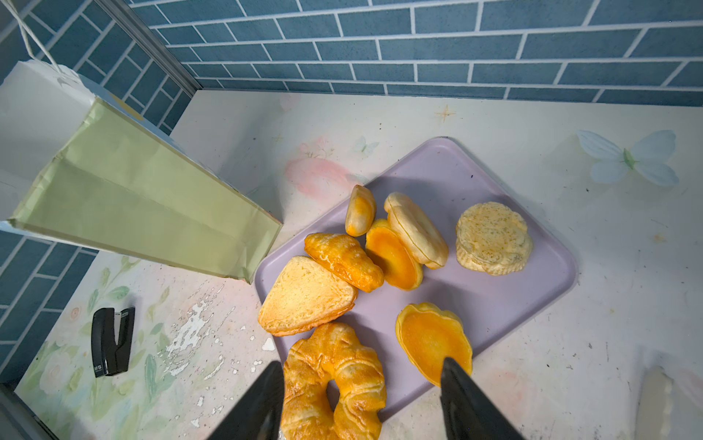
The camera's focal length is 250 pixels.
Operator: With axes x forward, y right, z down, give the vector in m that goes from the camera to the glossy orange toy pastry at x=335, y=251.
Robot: (0.312, -0.027, 0.025)
